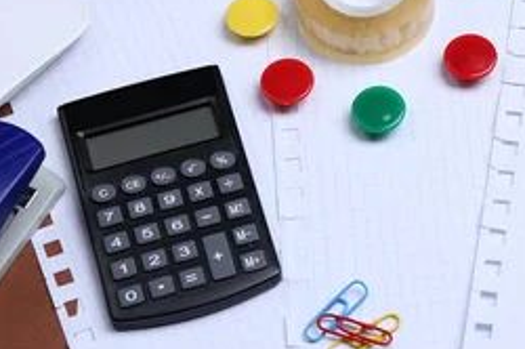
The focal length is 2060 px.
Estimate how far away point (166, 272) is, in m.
0.738
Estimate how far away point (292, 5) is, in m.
0.801
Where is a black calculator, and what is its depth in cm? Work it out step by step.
Location: (169, 200)
Edges: (137, 85), (200, 316)
Size in pixels = √((200 − 137)² + (316 − 85)²) = 239 px
Actual size ≈ 8.7 cm
Depth = focal length × actual size ÷ size in pixels = 2060 × 8.7 ÷ 239 = 75.0 cm
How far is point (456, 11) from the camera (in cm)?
79.8
